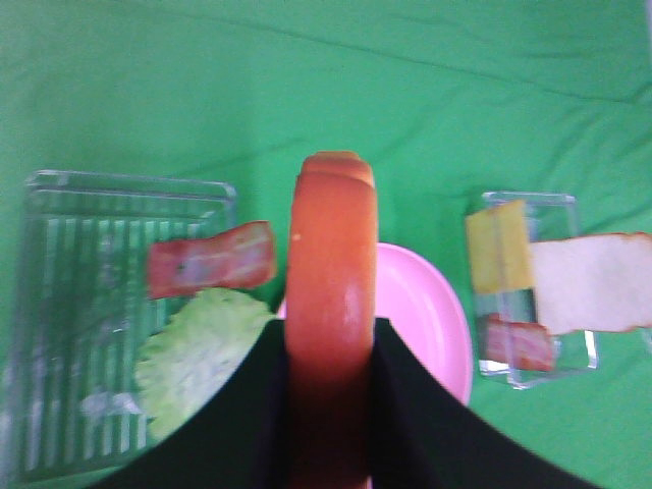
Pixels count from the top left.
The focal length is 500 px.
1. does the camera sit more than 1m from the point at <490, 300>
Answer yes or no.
No
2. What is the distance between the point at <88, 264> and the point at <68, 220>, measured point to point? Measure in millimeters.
It's about 34mm.
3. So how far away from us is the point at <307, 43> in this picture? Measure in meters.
0.495m, roughly.
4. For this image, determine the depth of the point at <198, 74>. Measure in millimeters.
It's about 432mm away.
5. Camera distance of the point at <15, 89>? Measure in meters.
Maybe 0.361m.
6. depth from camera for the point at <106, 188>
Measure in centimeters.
The camera is 37.8cm from the point at <106, 188>.
